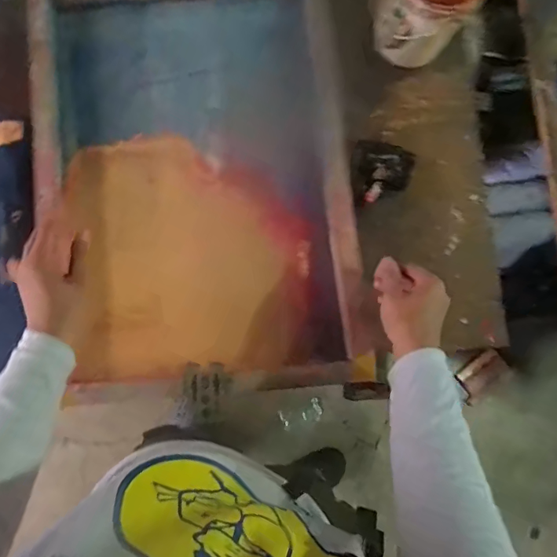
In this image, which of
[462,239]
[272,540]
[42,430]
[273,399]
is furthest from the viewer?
[273,399]

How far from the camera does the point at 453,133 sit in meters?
0.74

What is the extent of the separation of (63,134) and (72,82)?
0.273 feet

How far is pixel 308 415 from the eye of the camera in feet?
4.82

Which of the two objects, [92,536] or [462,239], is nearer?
[92,536]

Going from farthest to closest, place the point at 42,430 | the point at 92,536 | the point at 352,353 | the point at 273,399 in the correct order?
the point at 273,399 → the point at 352,353 → the point at 42,430 → the point at 92,536

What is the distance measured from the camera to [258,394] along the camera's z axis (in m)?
1.47

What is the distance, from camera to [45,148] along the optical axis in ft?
2.05

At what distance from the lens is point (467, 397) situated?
156.8 centimetres

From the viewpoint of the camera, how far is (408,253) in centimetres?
71.1

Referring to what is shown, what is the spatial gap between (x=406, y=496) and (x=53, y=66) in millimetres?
743

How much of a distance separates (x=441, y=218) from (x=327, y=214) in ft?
0.58

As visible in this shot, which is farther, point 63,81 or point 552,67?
point 552,67

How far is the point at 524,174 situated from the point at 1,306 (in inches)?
57.93

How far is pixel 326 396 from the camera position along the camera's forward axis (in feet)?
4.92

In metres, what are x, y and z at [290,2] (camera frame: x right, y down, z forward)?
(0.014, -0.440, 0.746)

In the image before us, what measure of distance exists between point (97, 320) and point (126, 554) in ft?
1.31

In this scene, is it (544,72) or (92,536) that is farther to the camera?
(544,72)

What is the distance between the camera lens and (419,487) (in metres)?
0.42

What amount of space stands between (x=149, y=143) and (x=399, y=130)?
39.0cm

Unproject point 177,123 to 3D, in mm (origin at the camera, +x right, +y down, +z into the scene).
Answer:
(-164, -245, 702)

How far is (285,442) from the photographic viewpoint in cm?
144.9

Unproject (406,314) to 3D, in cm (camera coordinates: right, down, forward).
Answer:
(14.8, 4.5, 53.9)
